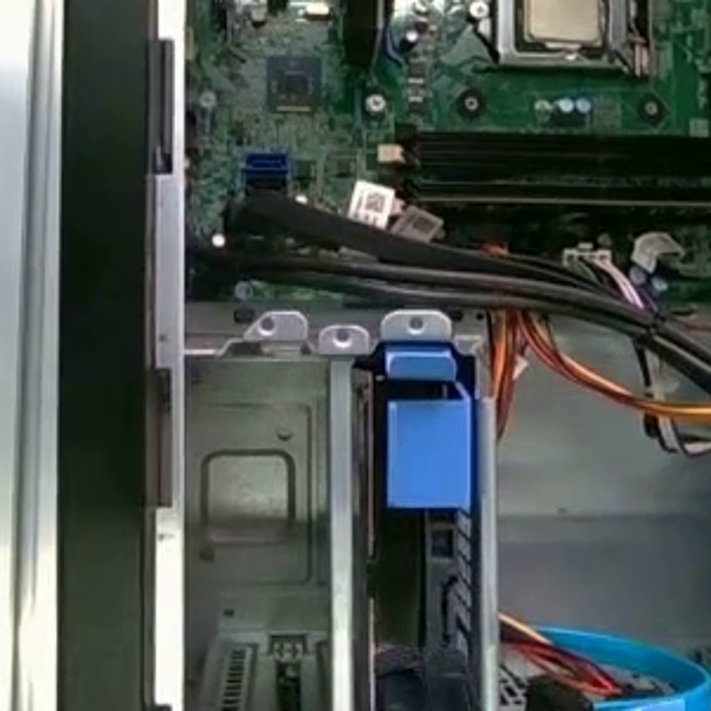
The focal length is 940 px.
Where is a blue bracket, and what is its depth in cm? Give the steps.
Position in the image: (431, 433)
Edge pixels: (428, 343), (430, 508)
Span in pixels = √((430 - 428)² + (508 - 343)²) = 165 px
Physical span ≈ 4.0 cm
Distance from the camera = focal length · physical span / span in pixels = 940 · 4.0 / 165 = 22.8 cm
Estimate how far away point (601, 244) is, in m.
0.36
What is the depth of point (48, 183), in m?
0.38
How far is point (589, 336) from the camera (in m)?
0.39
